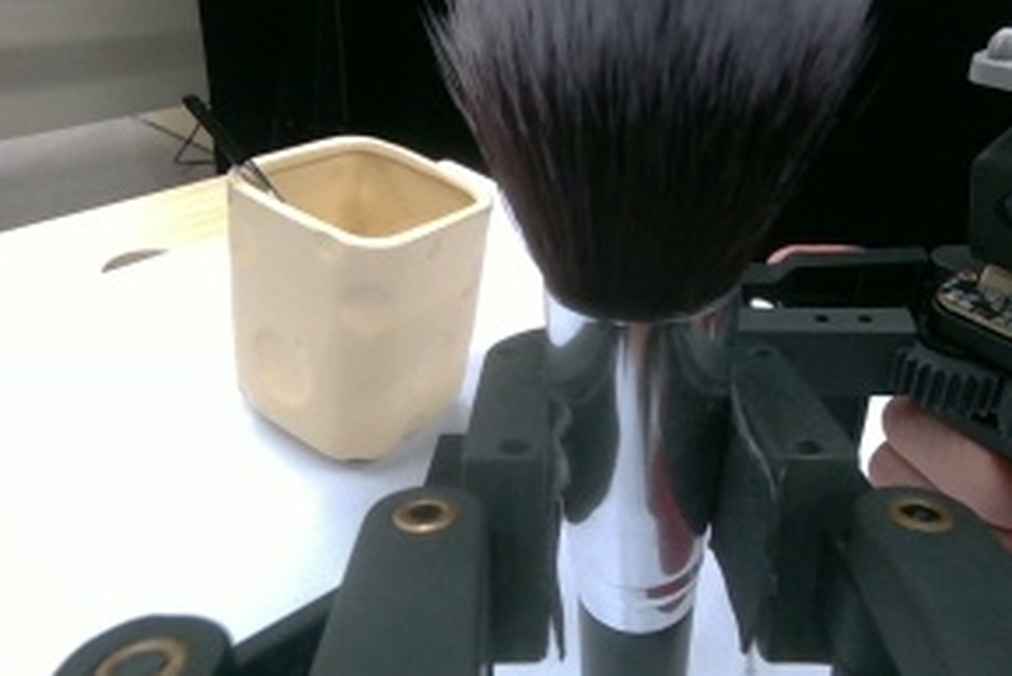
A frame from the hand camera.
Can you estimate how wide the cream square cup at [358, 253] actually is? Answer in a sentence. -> Measured across, the cream square cup at [358, 253] comes to 3.7 inches.
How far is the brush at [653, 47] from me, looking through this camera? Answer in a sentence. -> The distance between the lens and the brush at [653, 47] is 2.3 inches.
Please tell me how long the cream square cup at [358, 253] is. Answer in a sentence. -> Based on the photo, the length of the cream square cup at [358, 253] is estimated at 5.4 inches.
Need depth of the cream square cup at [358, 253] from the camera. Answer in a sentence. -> The camera is separated from the cream square cup at [358, 253] by 10.1 inches.
